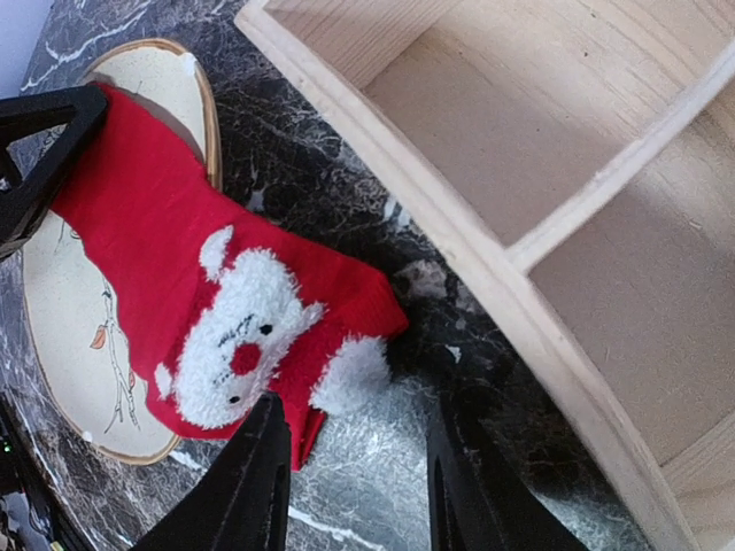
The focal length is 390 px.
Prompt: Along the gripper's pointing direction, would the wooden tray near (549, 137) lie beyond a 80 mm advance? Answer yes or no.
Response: no

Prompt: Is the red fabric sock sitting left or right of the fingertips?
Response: left

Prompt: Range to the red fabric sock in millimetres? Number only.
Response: 101

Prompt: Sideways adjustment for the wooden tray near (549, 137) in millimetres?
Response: right: 50

